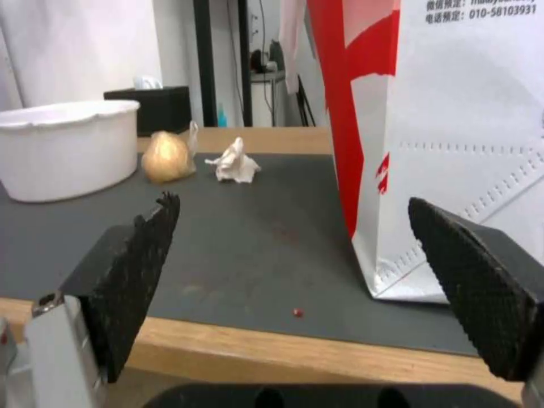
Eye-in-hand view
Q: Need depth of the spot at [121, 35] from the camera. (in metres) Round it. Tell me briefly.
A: The distance from the camera to the spot at [121, 35] is 0.84 metres.
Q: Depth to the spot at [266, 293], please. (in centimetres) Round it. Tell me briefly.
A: The depth of the spot at [266, 293] is 25 centimetres.
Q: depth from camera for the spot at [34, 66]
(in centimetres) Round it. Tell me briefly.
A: The spot at [34, 66] appears at a camera distance of 92 centimetres.
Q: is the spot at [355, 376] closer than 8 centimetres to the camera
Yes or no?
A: no
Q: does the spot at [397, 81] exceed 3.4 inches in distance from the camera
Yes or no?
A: yes
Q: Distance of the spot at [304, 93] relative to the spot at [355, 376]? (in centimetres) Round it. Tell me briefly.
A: The distance from the spot at [355, 376] to the spot at [304, 93] is 288 centimetres.
